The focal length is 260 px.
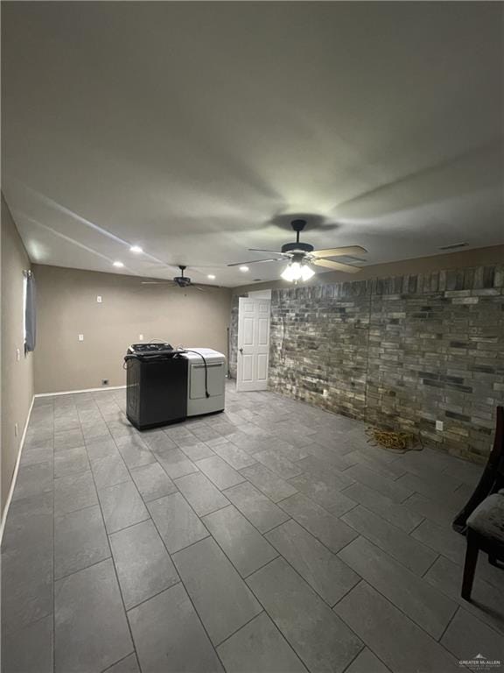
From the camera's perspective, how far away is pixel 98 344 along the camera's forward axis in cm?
538

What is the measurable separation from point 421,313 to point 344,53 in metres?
3.21

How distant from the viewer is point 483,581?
1633 millimetres

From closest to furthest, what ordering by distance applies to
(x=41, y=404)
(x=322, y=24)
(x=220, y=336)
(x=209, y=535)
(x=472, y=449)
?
(x=322, y=24)
(x=209, y=535)
(x=472, y=449)
(x=41, y=404)
(x=220, y=336)

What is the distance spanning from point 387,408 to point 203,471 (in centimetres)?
269

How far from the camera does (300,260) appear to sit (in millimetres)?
2422

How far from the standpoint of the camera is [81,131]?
4.40 feet

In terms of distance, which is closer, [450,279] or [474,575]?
[474,575]

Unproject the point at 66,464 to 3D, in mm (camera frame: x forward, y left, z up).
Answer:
(2742, 1927, -1325)

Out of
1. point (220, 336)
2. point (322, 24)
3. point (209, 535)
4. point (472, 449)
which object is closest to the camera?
point (322, 24)

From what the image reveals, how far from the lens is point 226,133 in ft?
4.35

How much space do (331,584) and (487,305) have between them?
10.1 ft

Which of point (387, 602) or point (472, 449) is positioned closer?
point (387, 602)

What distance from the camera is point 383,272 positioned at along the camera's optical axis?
3.86 metres

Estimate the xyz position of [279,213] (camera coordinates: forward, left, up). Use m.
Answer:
(2.22, -0.23, 1.04)

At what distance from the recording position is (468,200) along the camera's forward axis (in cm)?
189

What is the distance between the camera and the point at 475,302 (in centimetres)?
298

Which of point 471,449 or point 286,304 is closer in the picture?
point 471,449

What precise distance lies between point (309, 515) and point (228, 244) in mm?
2859

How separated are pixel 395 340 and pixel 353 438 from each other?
1.47 m

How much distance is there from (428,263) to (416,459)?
2.42 meters

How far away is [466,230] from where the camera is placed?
2.46m

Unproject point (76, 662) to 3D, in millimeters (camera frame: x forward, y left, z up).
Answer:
(1176, 783, -1455)
